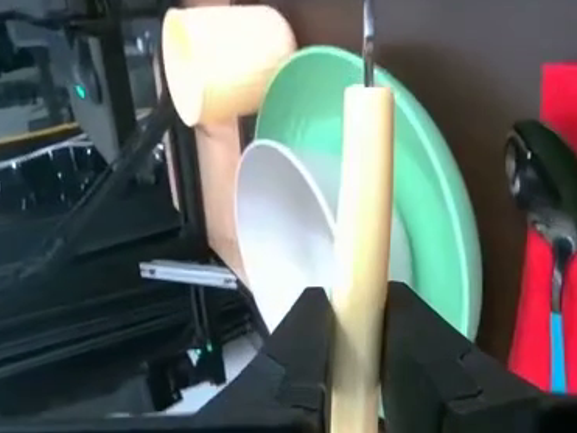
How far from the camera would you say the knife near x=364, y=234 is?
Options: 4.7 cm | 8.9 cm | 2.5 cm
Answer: 8.9 cm
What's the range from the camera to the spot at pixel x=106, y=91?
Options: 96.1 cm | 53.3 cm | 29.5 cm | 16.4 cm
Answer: 96.1 cm
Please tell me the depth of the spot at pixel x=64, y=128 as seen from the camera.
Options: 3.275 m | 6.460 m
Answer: 3.275 m
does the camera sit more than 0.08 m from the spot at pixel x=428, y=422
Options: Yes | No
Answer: No
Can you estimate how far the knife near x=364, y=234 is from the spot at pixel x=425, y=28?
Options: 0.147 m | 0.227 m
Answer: 0.227 m
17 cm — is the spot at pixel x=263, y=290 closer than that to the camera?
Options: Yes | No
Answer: No
